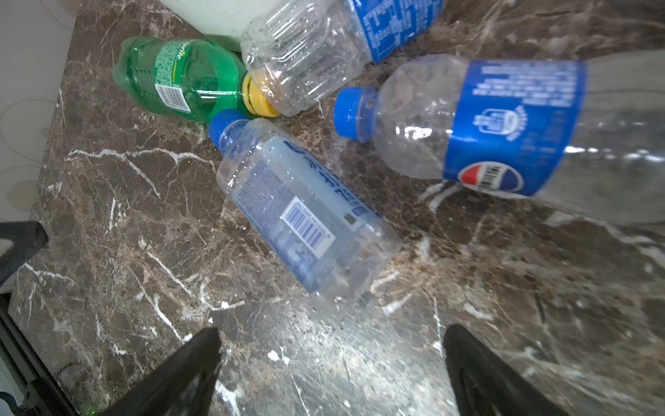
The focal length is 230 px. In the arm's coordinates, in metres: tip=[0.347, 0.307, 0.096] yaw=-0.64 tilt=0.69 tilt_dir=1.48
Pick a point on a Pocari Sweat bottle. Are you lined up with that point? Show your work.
Pocari Sweat bottle: at (329, 237)
Spot straight below the gripper: (373, 292)
Offset right in the image ≈ -0.009 m
Offset up in the image ≈ 0.038 m
Image right, in the arm's axes = (cos(yaw), sin(yaw)) = (cos(-0.64), sin(-0.64)) = (0.802, -0.597)
Image up, in the arm's axes = (-sin(yaw), cos(yaw)) = (0.597, 0.802)
Move = offset right · image right + offset up · image up = -0.009 · (0.802, -0.597) + 0.038 · (0.597, 0.802) = (0.015, 0.036) m
New position = tip + move = (0.347, 0.307) + (0.015, 0.036) = (0.362, 0.343) m
Length of the move = √(0.015² + 0.036²) = 0.039 m
Lined up (within 0.02 m)? 0.039 ≥ 0.02, so no
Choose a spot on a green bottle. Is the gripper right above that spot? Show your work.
Green bottle: at (185, 78)
Spot straight below the gripper: (373, 292)
Offset right in the image ≈ -0.124 m
Offset up in the image ≈ 0.148 m
Image right, in the arm's axes = (cos(yaw), sin(yaw)) = (cos(-0.64), sin(-0.64)) = (0.802, -0.597)
Image up, in the arm's axes = (-sin(yaw), cos(yaw)) = (0.597, 0.802)
Move = offset right · image right + offset up · image up = -0.124 · (0.802, -0.597) + 0.148 · (0.597, 0.802) = (-0.011, 0.193) m
New position = tip + move = (0.347, 0.307) + (-0.011, 0.193) = (0.336, 0.500) m
Length of the move = √((-0.011)² + 0.193²) = 0.193 m
Lined up (within 0.02 m)? 0.193 ≥ 0.02, so no
